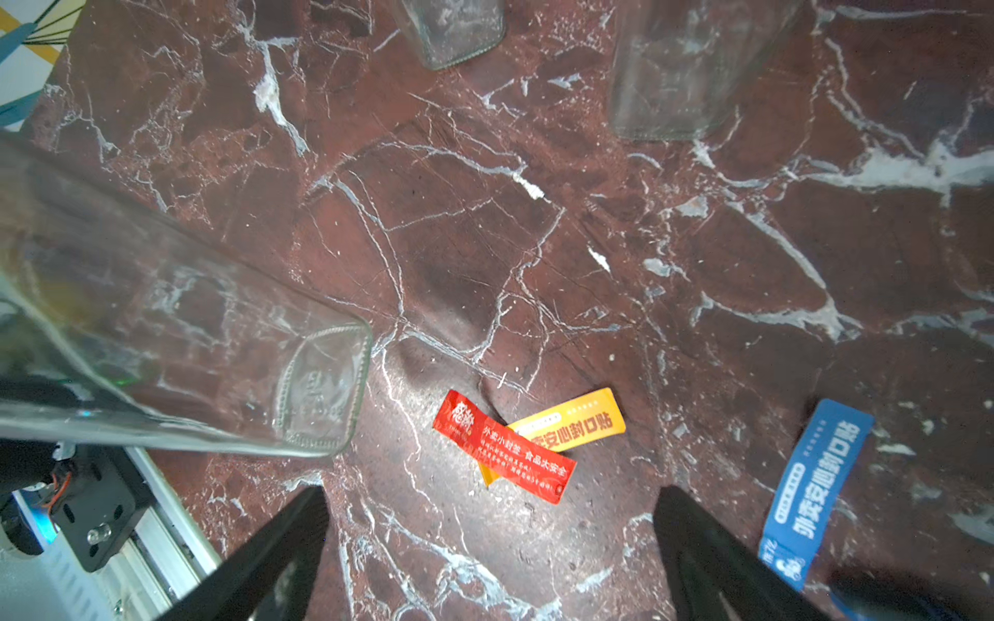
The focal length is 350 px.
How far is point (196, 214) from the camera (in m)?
0.26
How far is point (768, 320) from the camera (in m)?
0.16
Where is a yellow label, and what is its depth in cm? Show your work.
Pixel: (585, 419)
Edges: (527, 439), (618, 408)
Size in the image = sqrt((618 - 527)**2 + (439 - 408)**2) = 96 px
True size ~ 4.9 cm
Depth = focal length * true size / size in the image = 350 * 4.9 / 96 = 17.9 cm
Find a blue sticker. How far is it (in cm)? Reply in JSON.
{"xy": [830, 445], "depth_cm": 15.2}
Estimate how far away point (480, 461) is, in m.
0.18
